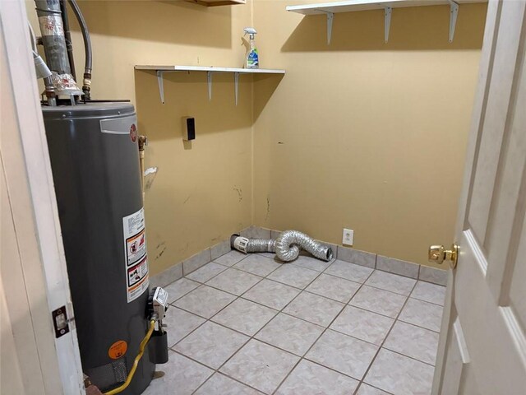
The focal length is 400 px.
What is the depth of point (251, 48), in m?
2.86
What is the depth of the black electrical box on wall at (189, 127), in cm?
254.7
